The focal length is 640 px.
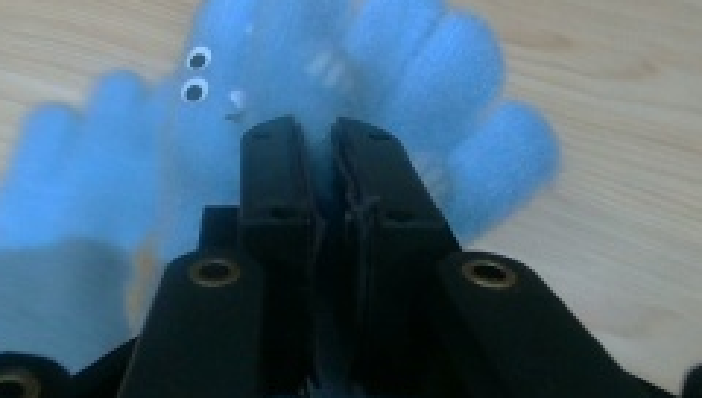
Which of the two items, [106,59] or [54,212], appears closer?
[54,212]

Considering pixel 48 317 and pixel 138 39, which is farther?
pixel 138 39

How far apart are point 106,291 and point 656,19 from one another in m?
0.240

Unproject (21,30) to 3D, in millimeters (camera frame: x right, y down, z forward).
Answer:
(-133, -68, 237)

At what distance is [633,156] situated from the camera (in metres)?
0.249

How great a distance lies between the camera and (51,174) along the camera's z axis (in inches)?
8.41

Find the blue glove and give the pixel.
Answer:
[334, 71]

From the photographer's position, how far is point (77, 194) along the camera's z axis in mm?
210

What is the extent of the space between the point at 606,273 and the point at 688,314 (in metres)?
0.027

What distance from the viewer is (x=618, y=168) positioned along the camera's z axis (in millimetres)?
246

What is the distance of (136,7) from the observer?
248 mm

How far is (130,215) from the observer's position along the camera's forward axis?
8.20 inches

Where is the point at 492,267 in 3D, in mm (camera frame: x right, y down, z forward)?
(16, 8, 77)

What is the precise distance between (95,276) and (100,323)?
15 mm

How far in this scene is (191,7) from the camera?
9.93 inches

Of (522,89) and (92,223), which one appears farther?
(522,89)

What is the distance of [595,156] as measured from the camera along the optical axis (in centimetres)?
24.7

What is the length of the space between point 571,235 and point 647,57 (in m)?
0.087
